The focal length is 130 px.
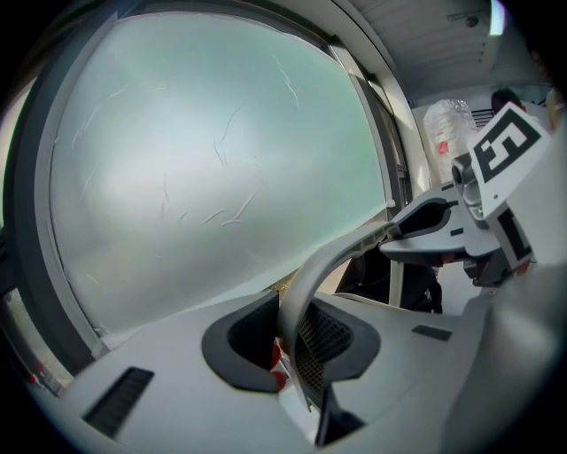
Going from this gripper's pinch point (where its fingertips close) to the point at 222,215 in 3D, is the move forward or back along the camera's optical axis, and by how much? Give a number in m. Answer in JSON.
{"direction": "forward", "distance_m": 0.182}

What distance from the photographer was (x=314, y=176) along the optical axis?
0.45m

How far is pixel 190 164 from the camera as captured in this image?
0.807ft

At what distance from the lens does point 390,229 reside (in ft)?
0.41

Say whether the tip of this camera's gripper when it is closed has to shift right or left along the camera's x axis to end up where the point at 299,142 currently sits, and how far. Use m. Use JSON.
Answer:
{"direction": "right", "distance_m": 0.044}

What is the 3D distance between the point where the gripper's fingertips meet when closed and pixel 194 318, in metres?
0.08

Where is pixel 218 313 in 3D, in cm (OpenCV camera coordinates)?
(-3.7, 4.9, 6.2)

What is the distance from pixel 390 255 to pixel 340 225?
431 millimetres

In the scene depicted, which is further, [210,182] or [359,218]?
[359,218]

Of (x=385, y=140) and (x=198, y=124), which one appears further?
(x=385, y=140)

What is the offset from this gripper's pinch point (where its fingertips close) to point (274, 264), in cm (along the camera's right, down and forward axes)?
(-3.8, 5.8, 26.2)

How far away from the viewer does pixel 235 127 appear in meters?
0.29

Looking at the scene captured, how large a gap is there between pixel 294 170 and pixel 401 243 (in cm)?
35.4

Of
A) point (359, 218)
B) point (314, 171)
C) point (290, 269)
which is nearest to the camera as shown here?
point (290, 269)

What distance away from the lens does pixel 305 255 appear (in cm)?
43.5

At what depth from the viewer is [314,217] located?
45.5 centimetres

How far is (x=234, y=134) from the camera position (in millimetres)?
293

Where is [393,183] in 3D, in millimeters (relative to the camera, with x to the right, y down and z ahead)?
(824, -323, 821)

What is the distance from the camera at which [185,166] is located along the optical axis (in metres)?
0.24

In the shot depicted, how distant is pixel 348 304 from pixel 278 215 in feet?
1.04

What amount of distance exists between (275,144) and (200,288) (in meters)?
0.43

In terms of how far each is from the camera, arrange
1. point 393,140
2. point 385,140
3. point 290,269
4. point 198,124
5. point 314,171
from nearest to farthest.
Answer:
point 198,124
point 290,269
point 314,171
point 385,140
point 393,140

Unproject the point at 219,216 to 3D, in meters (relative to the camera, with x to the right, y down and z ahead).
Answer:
(-0.149, -0.021, 0.288)

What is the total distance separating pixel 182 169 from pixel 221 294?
1.001 feet

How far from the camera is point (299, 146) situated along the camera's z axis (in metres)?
0.41

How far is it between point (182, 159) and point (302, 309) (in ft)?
1.14

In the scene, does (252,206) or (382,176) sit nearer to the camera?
(252,206)
